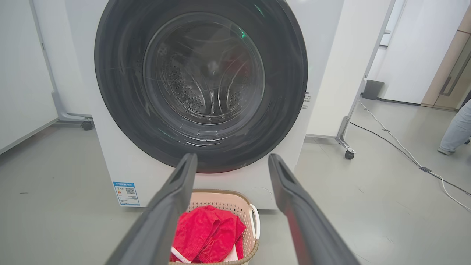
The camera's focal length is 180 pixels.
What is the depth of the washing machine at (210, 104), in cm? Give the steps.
Real size ≈ 55.9 cm
Edge pixels: (90, 104), (312, 104)
Size in the image = 312 - 90 = 222 px
Depth = focal length * real size / size in the image = 180 * 55.9 / 222 = 45.3 cm
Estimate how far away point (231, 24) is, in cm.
37.7
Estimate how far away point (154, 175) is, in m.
0.543
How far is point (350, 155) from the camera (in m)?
1.092
